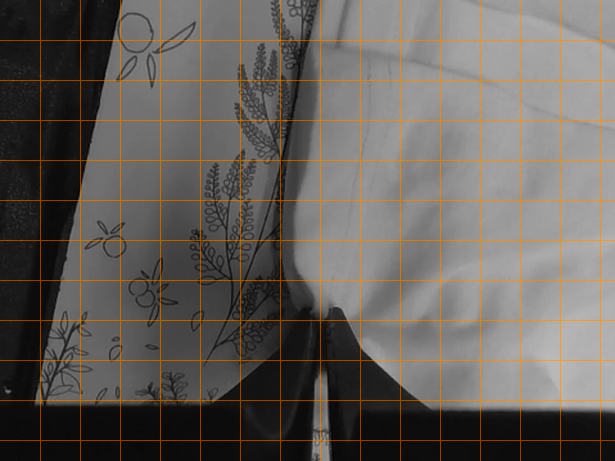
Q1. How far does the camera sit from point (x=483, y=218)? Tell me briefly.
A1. Around 15.4 centimetres.

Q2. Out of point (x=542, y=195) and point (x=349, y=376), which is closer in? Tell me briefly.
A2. I'd say point (x=349, y=376).

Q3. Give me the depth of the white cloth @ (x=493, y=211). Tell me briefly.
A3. That's 15.4 centimetres.

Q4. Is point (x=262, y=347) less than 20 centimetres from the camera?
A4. yes

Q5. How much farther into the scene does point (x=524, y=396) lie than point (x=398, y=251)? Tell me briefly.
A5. 3.1 centimetres more distance.

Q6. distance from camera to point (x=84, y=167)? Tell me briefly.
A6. I'd estimate 12.5 centimetres.

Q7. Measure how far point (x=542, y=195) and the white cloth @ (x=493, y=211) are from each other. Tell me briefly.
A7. ~1.8 centimetres

